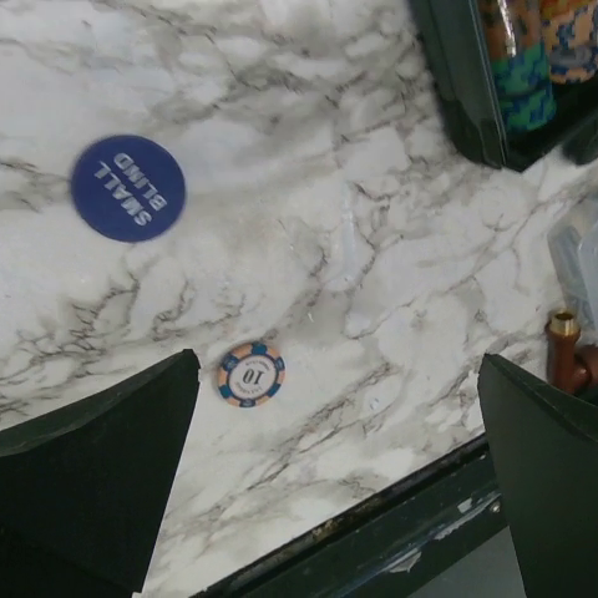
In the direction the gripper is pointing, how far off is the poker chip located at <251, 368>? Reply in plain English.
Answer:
Along the tool axis, the poker chip located at <251, 368> sits beyond the tool tip by 7.1 cm.
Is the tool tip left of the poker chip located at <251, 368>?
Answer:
no
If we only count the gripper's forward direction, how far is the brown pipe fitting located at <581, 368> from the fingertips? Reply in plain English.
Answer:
Only counting the approach direction, the brown pipe fitting located at <581, 368> is forward of the fingertip plane by 15.9 cm.
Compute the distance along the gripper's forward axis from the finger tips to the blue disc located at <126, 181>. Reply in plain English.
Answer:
In the pointing direction, the distance still to close between the jaws and the blue disc located at <126, 181> is 9.9 cm.
